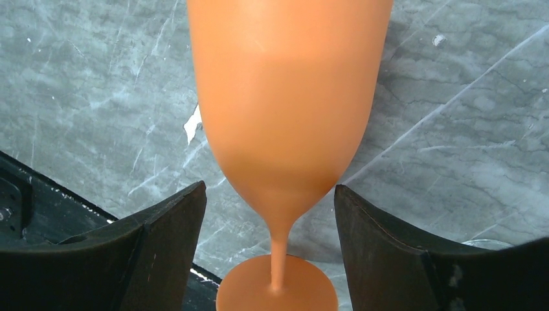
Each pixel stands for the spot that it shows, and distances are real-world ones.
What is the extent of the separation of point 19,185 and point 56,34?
153mm

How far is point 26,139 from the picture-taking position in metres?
0.250

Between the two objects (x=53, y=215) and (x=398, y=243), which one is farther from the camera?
(x=53, y=215)

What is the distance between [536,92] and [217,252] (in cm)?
23.0

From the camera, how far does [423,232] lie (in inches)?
3.32

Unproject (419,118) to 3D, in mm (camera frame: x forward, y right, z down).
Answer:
(157, 78, -20)

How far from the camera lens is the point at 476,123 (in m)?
0.150

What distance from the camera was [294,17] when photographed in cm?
8.6

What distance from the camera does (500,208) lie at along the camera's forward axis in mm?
160

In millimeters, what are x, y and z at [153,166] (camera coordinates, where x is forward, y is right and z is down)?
(220, -99, 10)

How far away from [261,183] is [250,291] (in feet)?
0.260

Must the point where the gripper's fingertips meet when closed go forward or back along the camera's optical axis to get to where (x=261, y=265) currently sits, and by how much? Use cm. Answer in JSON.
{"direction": "forward", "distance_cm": 2.4}

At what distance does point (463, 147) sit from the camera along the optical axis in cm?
15.6

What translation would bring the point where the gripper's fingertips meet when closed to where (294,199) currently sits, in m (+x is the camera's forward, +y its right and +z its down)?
(-0.028, 0.012, 0.001)

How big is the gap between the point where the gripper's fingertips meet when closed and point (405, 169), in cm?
8.4

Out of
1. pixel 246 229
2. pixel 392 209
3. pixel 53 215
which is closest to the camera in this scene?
pixel 392 209

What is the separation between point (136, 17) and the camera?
0.184 meters

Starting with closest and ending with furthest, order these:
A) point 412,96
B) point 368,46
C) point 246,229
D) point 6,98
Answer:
point 368,46 → point 412,96 → point 246,229 → point 6,98

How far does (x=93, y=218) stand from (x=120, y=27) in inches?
6.75

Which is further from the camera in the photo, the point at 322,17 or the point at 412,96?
the point at 412,96

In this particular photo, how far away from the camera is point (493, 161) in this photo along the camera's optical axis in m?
0.154

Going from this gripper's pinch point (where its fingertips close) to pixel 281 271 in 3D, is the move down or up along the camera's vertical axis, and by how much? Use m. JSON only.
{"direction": "down", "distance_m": 0.044}

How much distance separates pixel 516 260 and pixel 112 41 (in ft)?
0.773

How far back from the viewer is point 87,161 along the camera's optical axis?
0.780 feet

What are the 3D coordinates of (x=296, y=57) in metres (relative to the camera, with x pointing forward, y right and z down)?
(0.091, 0.005, -0.031)

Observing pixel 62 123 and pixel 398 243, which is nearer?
pixel 398 243

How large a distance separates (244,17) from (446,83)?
11.7 centimetres
